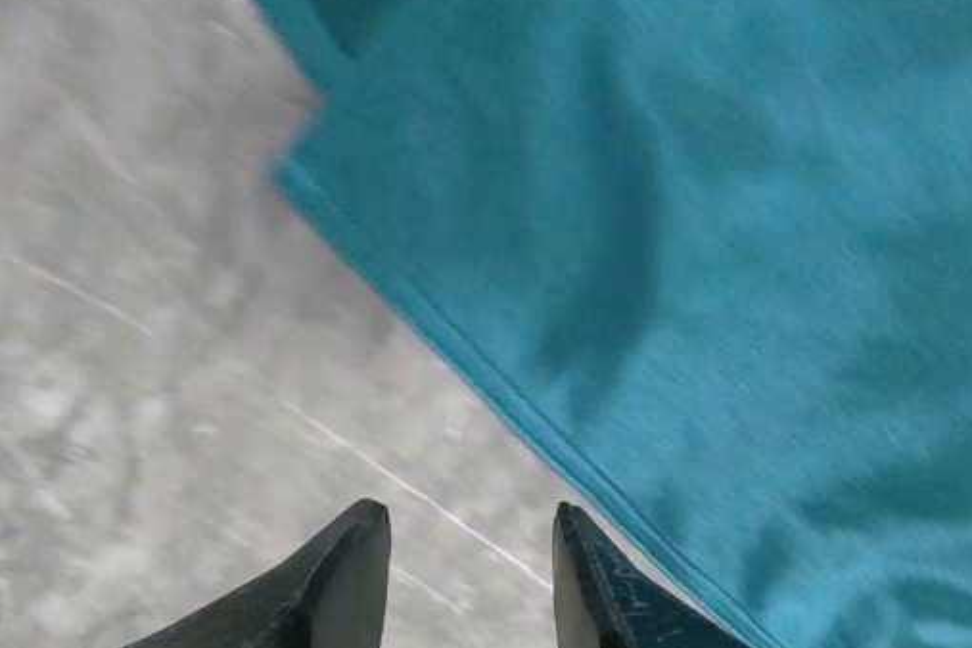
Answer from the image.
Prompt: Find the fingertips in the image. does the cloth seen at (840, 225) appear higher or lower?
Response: higher

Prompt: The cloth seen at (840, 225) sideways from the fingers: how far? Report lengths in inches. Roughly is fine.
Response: right: 3 in

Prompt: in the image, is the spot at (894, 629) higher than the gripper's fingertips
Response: no

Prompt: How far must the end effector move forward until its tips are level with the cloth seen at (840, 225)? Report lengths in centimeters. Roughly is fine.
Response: 4 cm

